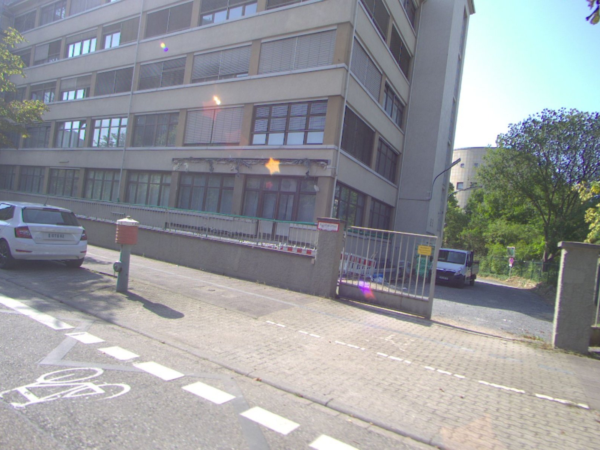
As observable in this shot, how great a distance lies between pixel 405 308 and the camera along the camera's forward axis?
8.52m

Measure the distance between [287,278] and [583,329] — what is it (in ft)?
20.7

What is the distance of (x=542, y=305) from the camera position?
18520mm

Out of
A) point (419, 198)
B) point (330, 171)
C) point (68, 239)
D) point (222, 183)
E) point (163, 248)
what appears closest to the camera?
point (68, 239)

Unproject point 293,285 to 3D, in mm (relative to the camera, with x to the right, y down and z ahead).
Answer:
(-173, 1543, 9680)

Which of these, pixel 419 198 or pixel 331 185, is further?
pixel 419 198

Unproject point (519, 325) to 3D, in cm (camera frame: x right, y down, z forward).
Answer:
(554, 245, 923)

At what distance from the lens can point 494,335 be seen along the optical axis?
7.50m

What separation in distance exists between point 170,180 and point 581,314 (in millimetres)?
25202

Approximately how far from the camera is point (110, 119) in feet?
101

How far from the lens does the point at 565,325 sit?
21.8 ft

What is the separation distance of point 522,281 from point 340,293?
30.3m

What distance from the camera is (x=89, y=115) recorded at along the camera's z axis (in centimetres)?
3184

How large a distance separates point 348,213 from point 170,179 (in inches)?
518

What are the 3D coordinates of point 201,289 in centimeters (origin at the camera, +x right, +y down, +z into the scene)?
(-228, 143, 854)

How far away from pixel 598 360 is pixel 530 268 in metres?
29.7

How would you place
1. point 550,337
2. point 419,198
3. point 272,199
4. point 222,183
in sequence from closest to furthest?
point 550,337
point 272,199
point 222,183
point 419,198

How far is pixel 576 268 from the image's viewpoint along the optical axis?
6.63m

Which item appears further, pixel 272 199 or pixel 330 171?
pixel 272 199

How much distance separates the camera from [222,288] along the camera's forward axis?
8.78m

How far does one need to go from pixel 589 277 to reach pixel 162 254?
11.3 m

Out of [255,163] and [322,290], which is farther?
[255,163]

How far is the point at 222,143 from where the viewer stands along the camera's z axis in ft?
78.6
